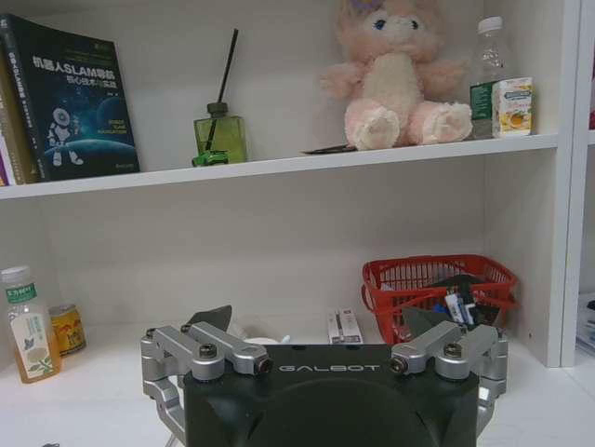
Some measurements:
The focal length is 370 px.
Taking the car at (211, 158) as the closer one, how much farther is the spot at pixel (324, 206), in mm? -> Roughly 199 mm
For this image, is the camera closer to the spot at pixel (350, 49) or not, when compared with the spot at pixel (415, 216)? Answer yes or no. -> Yes
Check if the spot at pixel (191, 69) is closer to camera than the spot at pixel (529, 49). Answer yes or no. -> No
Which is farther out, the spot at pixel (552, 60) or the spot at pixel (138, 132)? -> The spot at pixel (138, 132)
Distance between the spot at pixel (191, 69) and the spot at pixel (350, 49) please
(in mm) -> Roughly 319 mm
